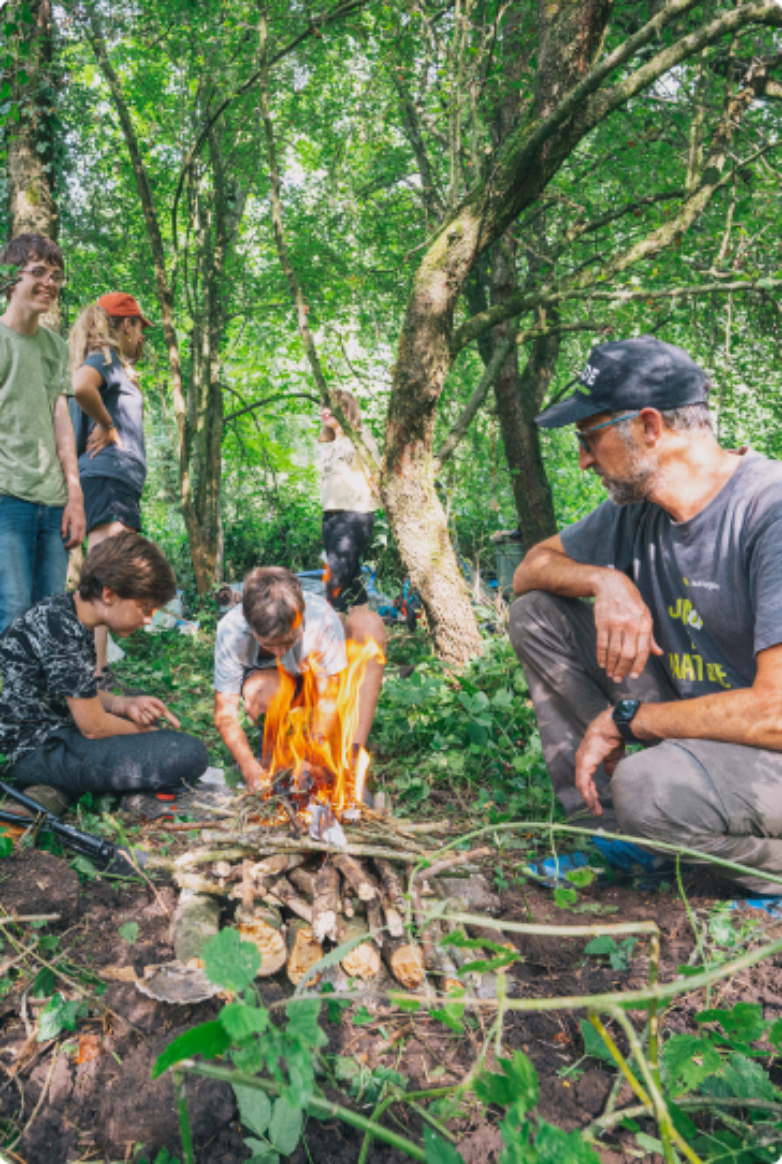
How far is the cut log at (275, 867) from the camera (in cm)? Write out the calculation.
Edges: (252, 874), (304, 854)
True size ≈ 19.5 cm
Size in pixels = √((304 − 252)² + (874 − 854)²) = 56 px
Focal length ≈ 740 px
Depth = focal length × true size / size in pixels = 740 × 19.5 / 56 = 257.7 cm
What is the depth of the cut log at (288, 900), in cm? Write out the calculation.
Edges: (270, 887), (311, 920)
True size ≈ 18.1 cm
Size in pixels = √((311 − 270)² + (920 − 887)²) = 53 px
Depth = focal length × true size / size in pixels = 740 × 18.1 / 53 = 252.7 cm
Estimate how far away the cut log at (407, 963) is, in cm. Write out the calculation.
Edges: (410, 943), (410, 988)
True size ≈ 13.6 cm
Size in pixels = 988 − 943 = 45 px
Depth = focal length × true size / size in pixels = 740 × 13.6 / 45 = 223.6 cm
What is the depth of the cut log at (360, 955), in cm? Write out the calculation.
Edges: (355, 915), (363, 979)
True size ≈ 19.6 cm
Size in pixels = √((363 − 355)² + (979 − 915)²) = 64 px
Depth = focal length × true size / size in pixels = 740 × 19.6 / 64 = 226.6 cm
